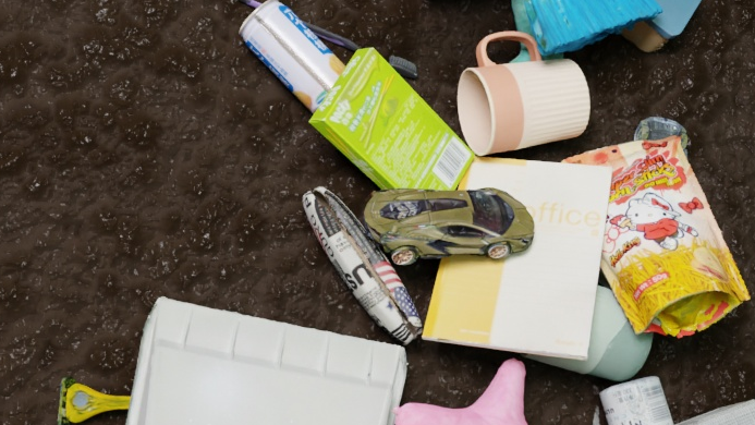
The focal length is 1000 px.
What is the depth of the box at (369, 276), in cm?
89.1
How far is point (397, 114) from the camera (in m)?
0.901
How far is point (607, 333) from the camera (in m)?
0.894
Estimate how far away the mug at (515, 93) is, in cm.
96.9
